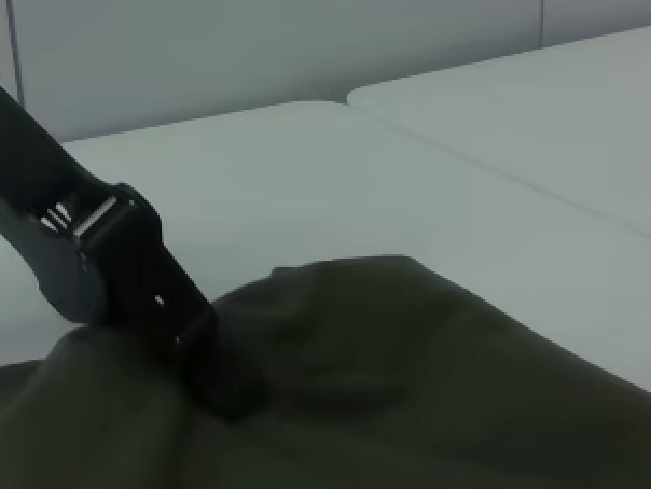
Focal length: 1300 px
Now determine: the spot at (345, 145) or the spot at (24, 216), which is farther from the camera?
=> spot at (345, 145)
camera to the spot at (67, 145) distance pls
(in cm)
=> 79.1
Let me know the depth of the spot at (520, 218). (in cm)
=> 64.7
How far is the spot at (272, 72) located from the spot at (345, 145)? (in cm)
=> 11.6
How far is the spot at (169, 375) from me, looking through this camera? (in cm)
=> 47.0
